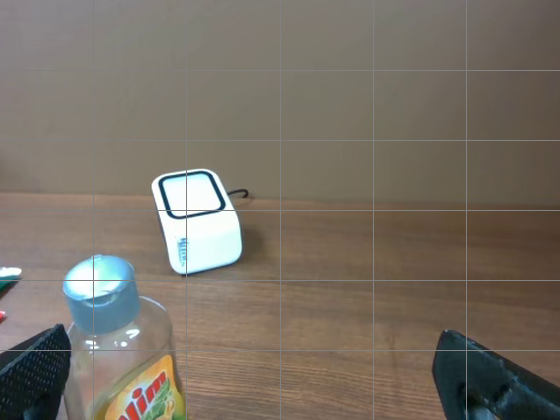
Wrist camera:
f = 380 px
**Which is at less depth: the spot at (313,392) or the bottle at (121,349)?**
The bottle at (121,349)

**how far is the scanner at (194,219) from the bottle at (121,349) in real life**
Roughly 0.276 m

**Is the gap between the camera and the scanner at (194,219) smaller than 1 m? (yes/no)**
Yes

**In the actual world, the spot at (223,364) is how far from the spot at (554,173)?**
Roughly 0.553 m

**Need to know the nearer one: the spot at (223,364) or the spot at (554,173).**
The spot at (223,364)

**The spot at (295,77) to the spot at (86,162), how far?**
Roughly 0.390 m

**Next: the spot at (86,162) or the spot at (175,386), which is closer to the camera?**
The spot at (175,386)

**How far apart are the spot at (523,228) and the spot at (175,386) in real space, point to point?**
Roughly 0.523 m

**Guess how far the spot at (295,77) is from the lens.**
Roughly 0.551 m

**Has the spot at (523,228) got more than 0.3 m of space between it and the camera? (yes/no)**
Yes

